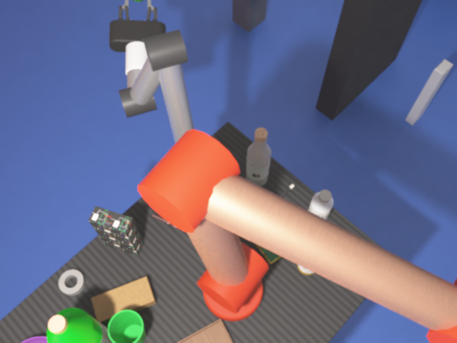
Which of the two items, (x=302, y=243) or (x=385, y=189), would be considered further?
(x=385, y=189)

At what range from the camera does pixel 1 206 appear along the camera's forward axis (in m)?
2.27

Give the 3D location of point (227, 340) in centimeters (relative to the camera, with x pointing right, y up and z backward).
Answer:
(-0.3, -39.6, -115.0)

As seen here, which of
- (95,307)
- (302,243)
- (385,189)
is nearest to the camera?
(302,243)

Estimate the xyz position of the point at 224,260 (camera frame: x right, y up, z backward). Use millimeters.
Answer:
(-7, -165, -913)

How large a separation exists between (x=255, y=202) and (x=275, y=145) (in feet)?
5.55

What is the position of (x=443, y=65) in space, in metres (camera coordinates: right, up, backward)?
(0.926, 0.458, -2.117)

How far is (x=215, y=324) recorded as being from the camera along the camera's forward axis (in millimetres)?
1168

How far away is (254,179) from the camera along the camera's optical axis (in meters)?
1.30

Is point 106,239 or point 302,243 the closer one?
point 302,243

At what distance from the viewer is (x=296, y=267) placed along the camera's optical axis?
123.1 cm

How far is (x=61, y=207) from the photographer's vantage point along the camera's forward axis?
2270 millimetres

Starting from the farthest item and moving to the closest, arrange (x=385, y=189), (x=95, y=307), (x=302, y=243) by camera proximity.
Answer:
(x=385, y=189) > (x=95, y=307) > (x=302, y=243)

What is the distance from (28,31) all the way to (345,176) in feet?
6.27

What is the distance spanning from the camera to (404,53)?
2.67 metres

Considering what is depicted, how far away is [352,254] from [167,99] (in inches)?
21.54

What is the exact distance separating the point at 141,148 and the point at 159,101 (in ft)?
0.96

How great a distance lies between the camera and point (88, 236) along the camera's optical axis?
2.21m

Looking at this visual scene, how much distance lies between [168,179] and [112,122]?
6.106 ft

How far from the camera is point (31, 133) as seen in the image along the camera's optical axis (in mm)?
2454

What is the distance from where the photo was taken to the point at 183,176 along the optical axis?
0.71 m

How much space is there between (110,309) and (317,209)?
21.69 inches

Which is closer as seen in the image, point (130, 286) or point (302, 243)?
point (302, 243)
